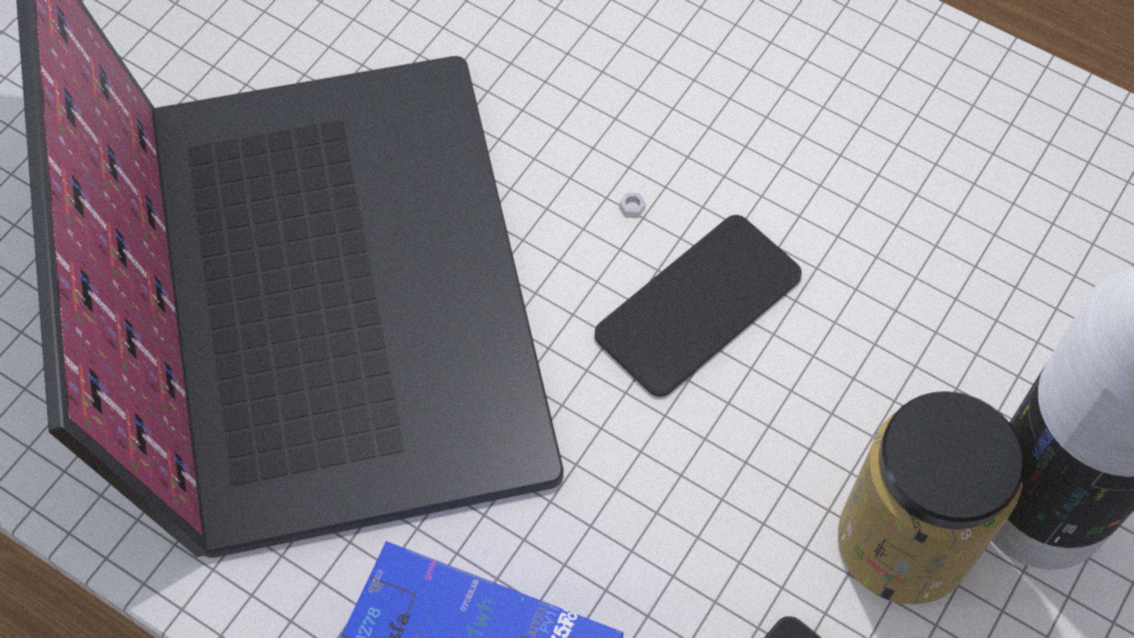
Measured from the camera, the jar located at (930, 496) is eighty-six centimetres away.
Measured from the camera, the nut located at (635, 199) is one hundred eleven centimetres away.
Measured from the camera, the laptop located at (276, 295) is one hundred seven centimetres away.
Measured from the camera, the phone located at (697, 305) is one hundred seven centimetres away.
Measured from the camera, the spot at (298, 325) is one hundred six centimetres away.
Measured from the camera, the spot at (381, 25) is one hundred nineteen centimetres away.
